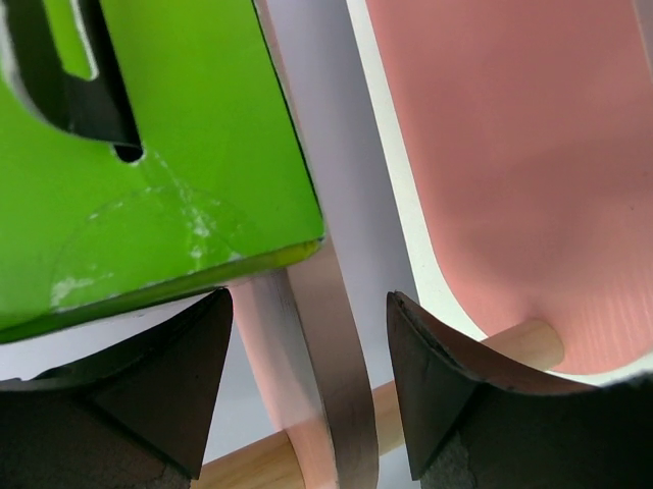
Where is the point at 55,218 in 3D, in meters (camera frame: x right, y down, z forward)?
(-0.038, -0.004, 0.057)

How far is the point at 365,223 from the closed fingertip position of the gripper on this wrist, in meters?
0.31

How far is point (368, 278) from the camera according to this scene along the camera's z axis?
45.3 centimetres

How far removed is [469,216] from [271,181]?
9.58 inches

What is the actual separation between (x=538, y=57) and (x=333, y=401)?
198 mm

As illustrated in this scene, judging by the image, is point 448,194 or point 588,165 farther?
point 448,194

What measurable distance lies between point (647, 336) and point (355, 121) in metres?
0.34

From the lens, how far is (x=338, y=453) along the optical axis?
0.12m

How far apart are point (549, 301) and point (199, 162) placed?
0.770 ft

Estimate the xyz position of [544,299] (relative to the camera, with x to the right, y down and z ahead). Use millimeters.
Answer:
(132, 30, 238)

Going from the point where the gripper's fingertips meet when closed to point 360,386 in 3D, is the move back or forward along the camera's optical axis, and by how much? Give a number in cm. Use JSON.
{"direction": "back", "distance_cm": 3.5}

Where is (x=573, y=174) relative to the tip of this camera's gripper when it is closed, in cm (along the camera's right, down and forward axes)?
(13.1, -5.5, 5.1)

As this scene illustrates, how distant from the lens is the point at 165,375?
0.09 meters

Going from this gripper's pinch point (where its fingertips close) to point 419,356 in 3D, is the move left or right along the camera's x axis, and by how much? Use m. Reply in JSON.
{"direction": "right", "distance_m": 0.029}

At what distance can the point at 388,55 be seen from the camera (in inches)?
12.54

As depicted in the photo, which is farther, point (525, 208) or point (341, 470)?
point (525, 208)

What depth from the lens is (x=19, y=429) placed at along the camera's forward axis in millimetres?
49

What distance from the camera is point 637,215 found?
179 mm

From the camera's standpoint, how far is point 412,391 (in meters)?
0.11

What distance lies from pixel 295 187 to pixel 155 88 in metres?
0.03

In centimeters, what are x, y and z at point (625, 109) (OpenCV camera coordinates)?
(13.0, -6.0, 17.1)

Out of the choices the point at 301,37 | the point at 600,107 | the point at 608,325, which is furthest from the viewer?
the point at 301,37

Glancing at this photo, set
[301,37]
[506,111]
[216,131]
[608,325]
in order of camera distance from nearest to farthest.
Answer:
[216,131] < [608,325] < [506,111] < [301,37]

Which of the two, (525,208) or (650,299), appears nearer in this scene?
(650,299)

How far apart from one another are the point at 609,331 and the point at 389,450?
129 mm

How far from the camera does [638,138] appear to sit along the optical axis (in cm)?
17.0

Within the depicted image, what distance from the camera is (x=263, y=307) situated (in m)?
0.15
